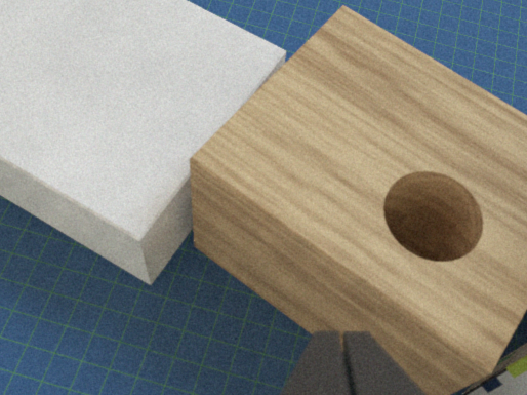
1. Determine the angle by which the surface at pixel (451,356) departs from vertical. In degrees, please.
0 deg
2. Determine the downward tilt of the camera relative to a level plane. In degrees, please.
61 deg
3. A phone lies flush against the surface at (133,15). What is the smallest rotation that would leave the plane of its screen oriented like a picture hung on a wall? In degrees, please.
90 deg
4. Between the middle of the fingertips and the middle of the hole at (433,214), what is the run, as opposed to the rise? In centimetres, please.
6.1 cm
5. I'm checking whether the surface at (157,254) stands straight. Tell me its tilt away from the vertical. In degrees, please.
0 deg
